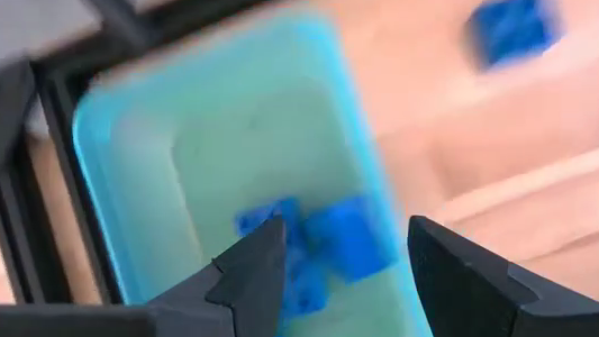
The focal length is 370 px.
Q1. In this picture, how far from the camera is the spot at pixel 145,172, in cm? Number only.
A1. 22.3

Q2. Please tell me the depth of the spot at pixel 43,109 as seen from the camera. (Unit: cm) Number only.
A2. 23.8

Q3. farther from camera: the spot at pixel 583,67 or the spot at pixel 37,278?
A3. spot at pixel 37,278

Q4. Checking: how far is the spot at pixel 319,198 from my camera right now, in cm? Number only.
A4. 21.9

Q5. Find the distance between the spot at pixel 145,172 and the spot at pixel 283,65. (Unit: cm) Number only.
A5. 10.6

